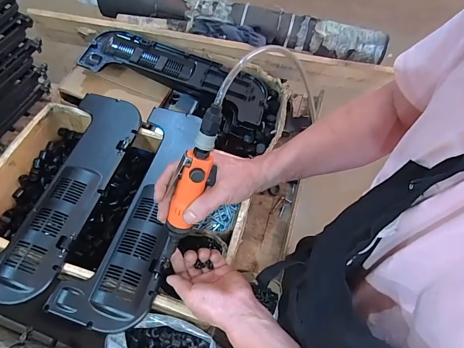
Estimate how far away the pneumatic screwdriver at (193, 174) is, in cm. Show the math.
Edges: (214, 103), (182, 230)
True span parallel to the image plane ~ 17.8 cm
Span in the image = sqrt((214 - 182)**2 + (230 - 103)**2) = 131 px
Focal length ~ 320 px
Distance from the camera = focal length * true span / span in the image = 320 * 17.8 / 131 = 43.5 cm
